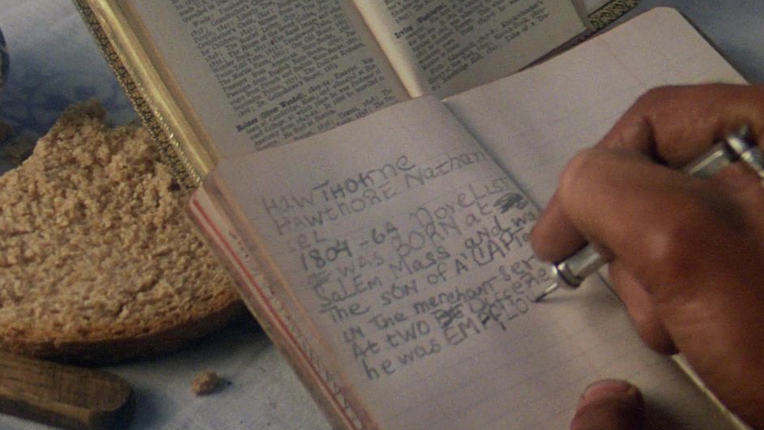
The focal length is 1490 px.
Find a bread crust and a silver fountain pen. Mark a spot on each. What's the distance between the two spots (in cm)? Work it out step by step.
Bread crust: at (77, 252), depth ≈ 53.9 cm
Silver fountain pen: at (695, 169), depth ≈ 44.1 cm
Difference in the image plane ≈ 19.4 cm
Depth difference = 53.9 − 44.1 = 9.8 cm
Distance = √(difference in the image plane² + depth difference²) = √(19.4² + 9.8²) = 21.7 cm
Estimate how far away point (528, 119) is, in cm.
52.4
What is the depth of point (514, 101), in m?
0.53
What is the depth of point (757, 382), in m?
0.42
